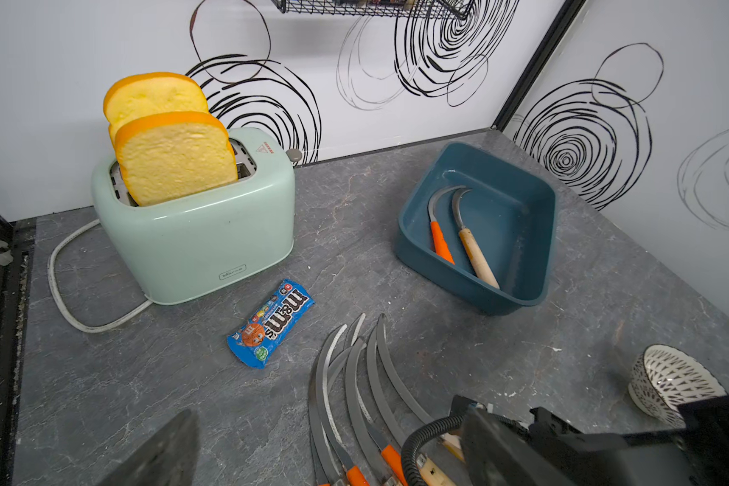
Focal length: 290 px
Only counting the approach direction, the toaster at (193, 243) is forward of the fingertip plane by 24 centimeters.
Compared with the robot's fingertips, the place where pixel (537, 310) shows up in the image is higher.
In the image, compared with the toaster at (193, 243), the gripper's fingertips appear lower.
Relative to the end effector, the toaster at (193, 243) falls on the left.
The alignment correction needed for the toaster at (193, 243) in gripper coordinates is 16 centimeters to the left and 5 centimeters down.
